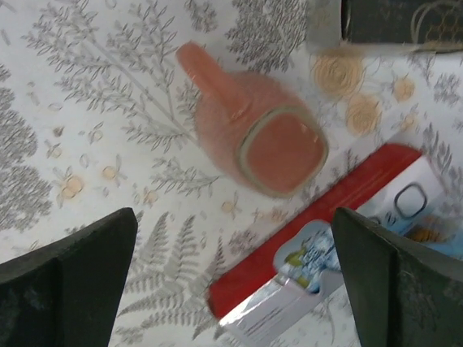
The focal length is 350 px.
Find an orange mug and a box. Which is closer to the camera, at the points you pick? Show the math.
Orange mug: at (259, 133), depth ≈ 16.2 cm
Box: at (271, 289), depth ≈ 24.7 cm
Compare the depths: 16.2 < 24.7
Closer to the camera: orange mug
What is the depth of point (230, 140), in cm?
17.1
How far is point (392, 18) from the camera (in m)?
0.199
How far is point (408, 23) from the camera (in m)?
0.203
